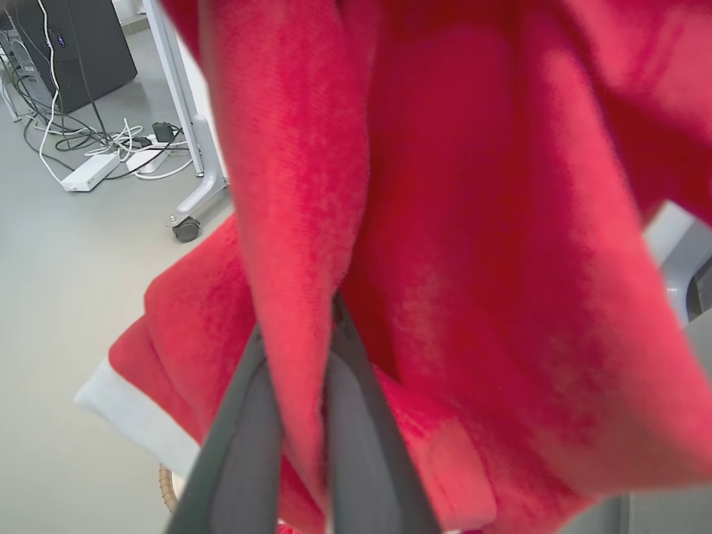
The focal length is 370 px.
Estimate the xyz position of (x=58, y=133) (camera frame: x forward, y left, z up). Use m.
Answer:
(1.269, 1.174, 0.533)

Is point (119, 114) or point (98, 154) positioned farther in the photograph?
point (119, 114)

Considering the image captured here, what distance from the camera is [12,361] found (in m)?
0.606

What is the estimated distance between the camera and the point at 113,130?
1311 millimetres

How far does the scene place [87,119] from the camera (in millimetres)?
1368

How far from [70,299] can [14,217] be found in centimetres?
47.0

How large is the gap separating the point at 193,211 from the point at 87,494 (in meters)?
0.600

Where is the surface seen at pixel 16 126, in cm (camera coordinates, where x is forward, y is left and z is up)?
(134.3, 145.6, 61.0)

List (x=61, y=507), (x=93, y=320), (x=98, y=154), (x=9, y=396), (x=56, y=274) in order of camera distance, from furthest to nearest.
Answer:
(x=98, y=154), (x=56, y=274), (x=93, y=320), (x=9, y=396), (x=61, y=507)

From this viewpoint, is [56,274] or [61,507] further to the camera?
[56,274]

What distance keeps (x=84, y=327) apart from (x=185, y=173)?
579 mm

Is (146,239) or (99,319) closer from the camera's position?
(99,319)

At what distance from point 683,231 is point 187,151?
127.1 centimetres

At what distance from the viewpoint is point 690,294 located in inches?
26.31

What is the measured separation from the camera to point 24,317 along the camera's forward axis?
677mm

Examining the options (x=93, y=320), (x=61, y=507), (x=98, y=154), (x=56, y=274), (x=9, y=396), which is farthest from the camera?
(x=98, y=154)

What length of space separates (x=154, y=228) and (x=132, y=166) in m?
0.356

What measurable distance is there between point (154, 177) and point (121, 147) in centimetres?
25.0

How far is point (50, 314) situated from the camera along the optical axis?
2.244ft

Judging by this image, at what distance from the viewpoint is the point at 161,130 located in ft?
3.872

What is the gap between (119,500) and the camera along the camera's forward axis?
0.467m

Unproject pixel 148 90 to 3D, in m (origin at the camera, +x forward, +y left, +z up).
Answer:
(1.625, 1.002, 0.860)

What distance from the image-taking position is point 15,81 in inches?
53.60
